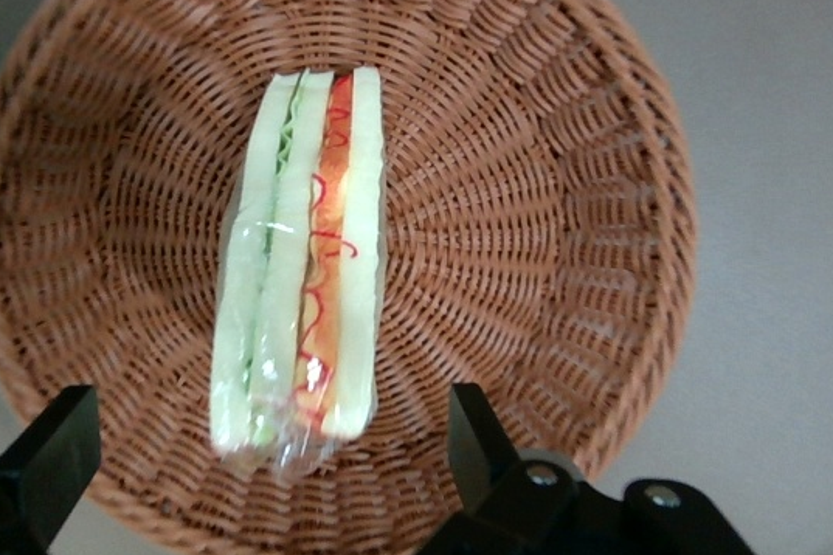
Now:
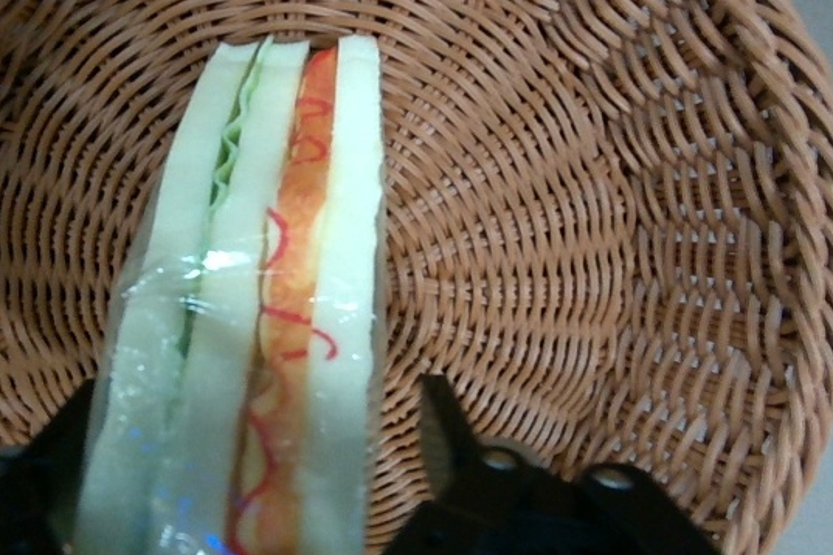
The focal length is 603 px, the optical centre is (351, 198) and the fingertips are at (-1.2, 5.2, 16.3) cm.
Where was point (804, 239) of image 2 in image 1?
[658, 192]
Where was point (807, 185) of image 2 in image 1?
[655, 155]
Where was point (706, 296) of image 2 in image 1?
[609, 237]
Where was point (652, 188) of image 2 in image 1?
[572, 165]
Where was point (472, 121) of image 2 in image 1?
[445, 122]
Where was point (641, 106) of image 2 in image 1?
[559, 108]
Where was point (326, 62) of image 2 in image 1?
[345, 85]
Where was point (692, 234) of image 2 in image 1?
[598, 195]
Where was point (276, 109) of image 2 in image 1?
[314, 115]
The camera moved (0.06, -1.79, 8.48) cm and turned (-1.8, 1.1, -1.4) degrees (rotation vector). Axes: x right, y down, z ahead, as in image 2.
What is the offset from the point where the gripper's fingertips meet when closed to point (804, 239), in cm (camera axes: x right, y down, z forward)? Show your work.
Same point in image 1: (658, 192)
Lens distortion: small
With the camera's turn undone = (658, 192) rotated by (1.8, -1.1, 1.4) degrees = (644, 180)
Disparity in x = 644 - 804 = -160 px
Pixels from centre = 644 - 351 = 293 px
Depth = (focal length × move right - pixels from centre × move ahead) / disparity = (603 × 0.06 - 293 × 8.48) / (-160) = (36.18 - 2484.64) / (-160) = -2448.46 / (-160) = 15.3 cm
Right of the camera = (x - centre x) × depth / focal length = (804 - 351) × 15.3 / 603 = 11.5 cm
Down from the camera = (y - centre y) × depth / focal length = (239 - 198) × 15.3 / 603 = 1.0 cm
Offset = (right, down, depth) - fingertips = (11.5, 1.0, 15.3) - (-1.2, 5.2, 16.3) = (12.7, -4.2, -1.0) cm
Between the fingers? no
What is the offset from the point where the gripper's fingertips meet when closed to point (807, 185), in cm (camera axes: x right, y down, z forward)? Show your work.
Same point in image 1: (655, 155)
Lens distortion: small
With the camera's turn undone = (655, 155) rotated by (1.8, -1.1, 1.4) degrees = (643, 144)
Disparity in x = 643 - 807 = -164 px
Pixels from centre = 643 - 351 = 292 px
Depth = (focal length × move right - pixels from centre × move ahead) / disparity = (603 × 0.06 - 292 × 8.48) / (-164) = (36.18 - 2476.16) / (-164) = -2439.98 / (-164) = 14.9 cm
Right of the camera = (x - centre x) × depth / focal length = (807 - 351) × 14.9 / 603 = 11.3 cm
Down from the camera = (y - centre y) × depth / focal length = (185 - 198) × 14.9 / 603 = -0.3 cm
Offset = (right, down, depth) - fingertips = (11.3, -0.3, 14.9) - (-1.2, 5.2, 16.3) = (12.5, -5.5, -1.4) cm
Between the fingers? no
